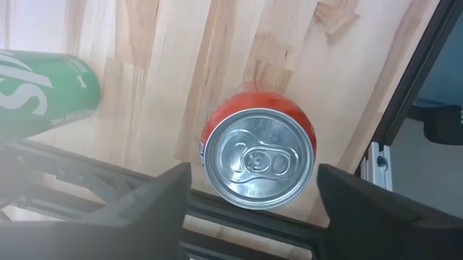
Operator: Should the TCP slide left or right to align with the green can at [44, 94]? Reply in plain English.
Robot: Easy: left.
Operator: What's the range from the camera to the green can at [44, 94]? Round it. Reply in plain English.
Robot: 17 centimetres or so.
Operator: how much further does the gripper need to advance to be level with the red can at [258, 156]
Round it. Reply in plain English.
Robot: 1 centimetre from the fingertips.
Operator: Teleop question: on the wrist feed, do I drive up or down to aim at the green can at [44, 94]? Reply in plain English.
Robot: Looks like up.
